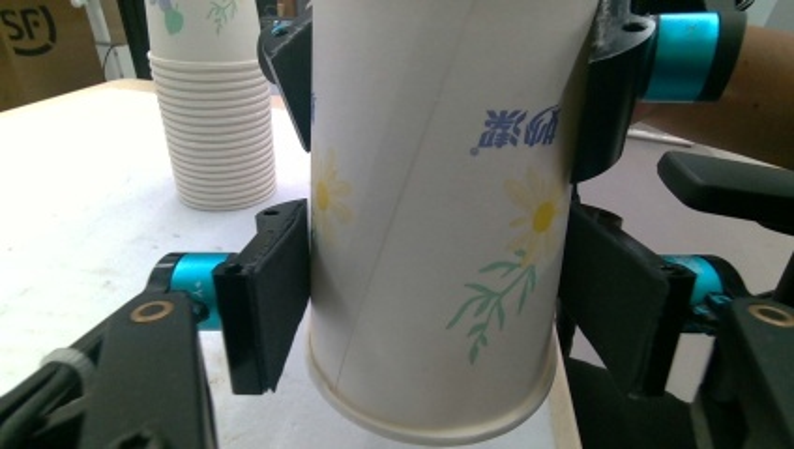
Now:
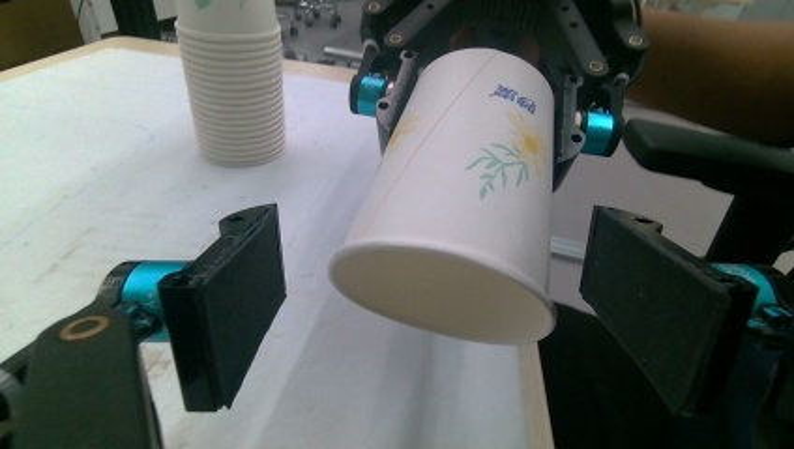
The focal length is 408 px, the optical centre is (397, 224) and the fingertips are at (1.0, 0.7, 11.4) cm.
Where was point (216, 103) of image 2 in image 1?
[193, 140]
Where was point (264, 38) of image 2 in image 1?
[244, 66]
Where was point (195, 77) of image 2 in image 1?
[169, 111]
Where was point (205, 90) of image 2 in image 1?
[180, 126]
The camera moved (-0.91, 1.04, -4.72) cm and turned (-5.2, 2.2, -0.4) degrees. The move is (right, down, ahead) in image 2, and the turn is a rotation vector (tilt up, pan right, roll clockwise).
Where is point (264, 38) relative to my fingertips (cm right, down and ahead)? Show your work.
In image 1: (244, 66)
Lens distortion: small
Corrected for the turn = (244, 66) rotated by (5.2, -2.2, 0.4) degrees = (220, 18)
Parallax in x = 220 - 264 = -44 px
Pixels from centre = 220 - 397 = -177 px
Depth = (focal length × move right - pixels from centre × move ahead) / parallax = (408 × (-0.91) - (-177) × (-4.72)) / (-44) = (-371.28 - 835.44) / (-44) = -1206.72 / (-44) = 27.4 cm
Right of the camera ≈ -9.0 cm
Down from the camera ≈ -12.7 cm
From the fingertips = (right, down, depth) - fingertips = (-9.0, -12.7, 27.4) - (1.0, 0.7, 11.4) = (-10.0, -13.4, 16.0) cm
Between the fingers? no
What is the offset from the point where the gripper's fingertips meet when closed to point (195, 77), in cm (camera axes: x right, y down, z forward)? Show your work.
In image 1: (169, 111)
Lens distortion: small
Corrected for the turn = (169, 111) rotated by (5.2, -2.2, 0.4) degrees = (141, 65)
Parallax in x = 141 - 195 = -54 px
Pixels from centre = 141 - 397 = -256 px
Depth = (focal length × move right - pixels from centre × move ahead) / parallax = (408 × (-0.91) - (-256) × (-4.72)) / (-54) = (-371.28 - 1208.32) / (-54) = -1579.6 / (-54) = 29.3 cm
Right of the camera ≈ -14.6 cm
Down from the camera ≈ -10.7 cm
From the fingertips = (right, down, depth) - fingertips = (-14.6, -10.7, 29.3) - (1.0, 0.7, 11.4) = (-15.6, -11.4, 17.9) cm
Between the fingers? no
